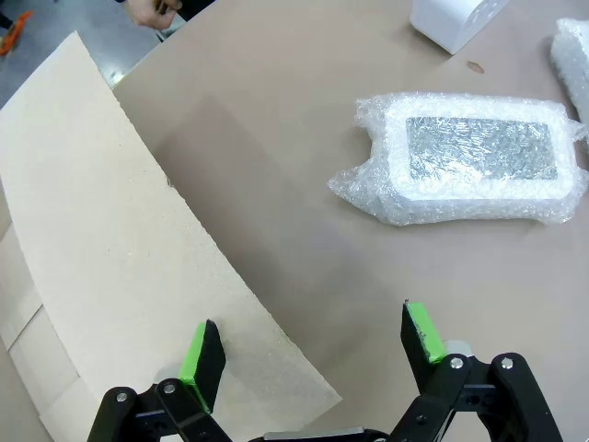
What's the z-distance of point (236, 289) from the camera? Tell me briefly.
Close to 16.9 cm.

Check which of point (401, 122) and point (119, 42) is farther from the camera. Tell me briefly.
I'd go with point (119, 42).

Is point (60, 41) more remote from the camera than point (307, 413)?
Yep

